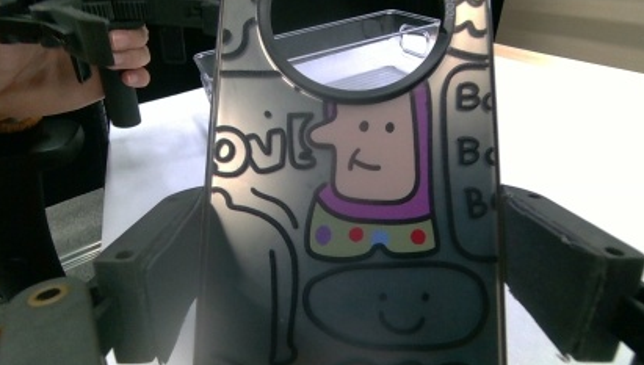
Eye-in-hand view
- Would you say point [359, 249] lies more than 5 centimeters from where the camera is?
- yep
- Distance from camera to point [171, 160] minus distance to point [488, 227]: what is it in centimetres? Tell me briefly.
- Point [171, 160] is farther by 26.2 centimeters.
- depth from camera for the case at [354, 231]
In centimetres, please. Tell me briefly.
- Close to 7.6 centimeters.
- Find the depth of point [243, 36]. In centimetres, please. Tell me briefly.
- I'd say 8.3 centimeters.
- At what distance from the camera does point [450, 318] appear in centimetres? Tell me briefly.
- Roughly 7.4 centimeters from the viewpoint.
- Guess how far point [193, 201] is from the lens. In centimetres, please. Tell me briefly.
- It's about 8.1 centimeters away.
- Give the depth of point [477, 173] relative to the camera. In centimetres, please. Tell me briefly.
- It's 7.8 centimeters away.
